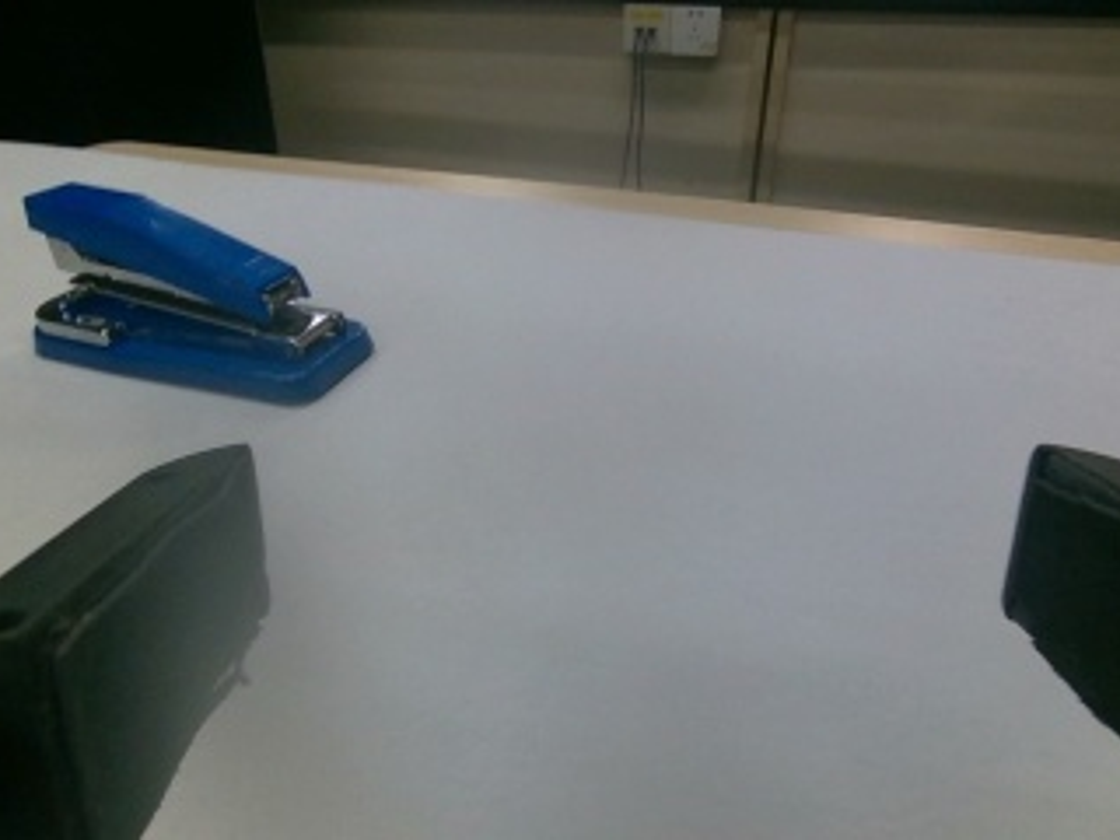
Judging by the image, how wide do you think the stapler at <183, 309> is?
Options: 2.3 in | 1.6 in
2.3 in
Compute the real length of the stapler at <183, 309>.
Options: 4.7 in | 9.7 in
4.7 in
